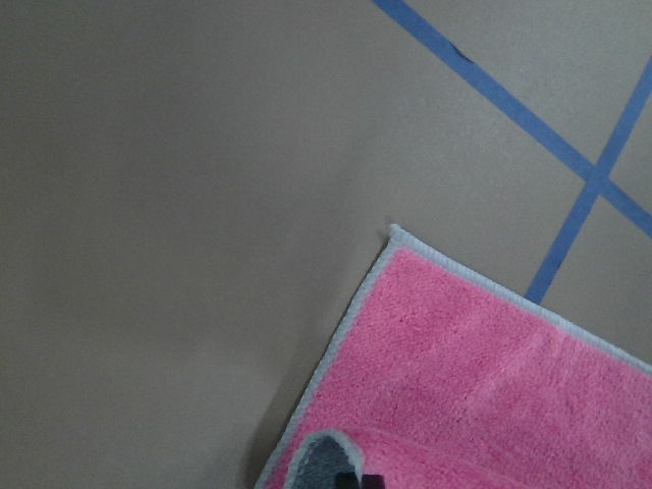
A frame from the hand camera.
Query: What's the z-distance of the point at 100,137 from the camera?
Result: Roughly 18.6 centimetres.
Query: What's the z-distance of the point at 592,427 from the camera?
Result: I'd estimate 24.5 centimetres.
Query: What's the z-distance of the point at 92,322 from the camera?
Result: Somewhere near 18.6 centimetres.
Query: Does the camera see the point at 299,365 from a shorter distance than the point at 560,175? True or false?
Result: True
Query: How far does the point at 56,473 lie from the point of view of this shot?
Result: Maybe 18.3 centimetres.
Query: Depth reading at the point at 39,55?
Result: Estimated at 18.0 centimetres.
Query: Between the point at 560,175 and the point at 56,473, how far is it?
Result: ~26.1 centimetres
